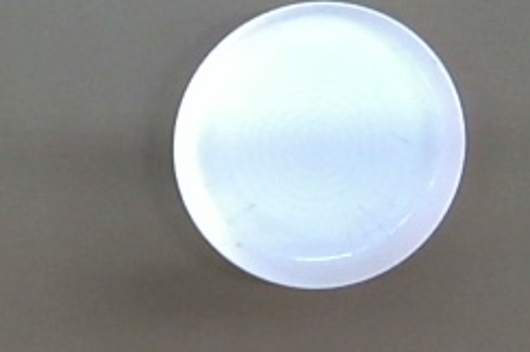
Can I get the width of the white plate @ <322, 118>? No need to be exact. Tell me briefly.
The white plate @ <322, 118> is roughly 18cm across.
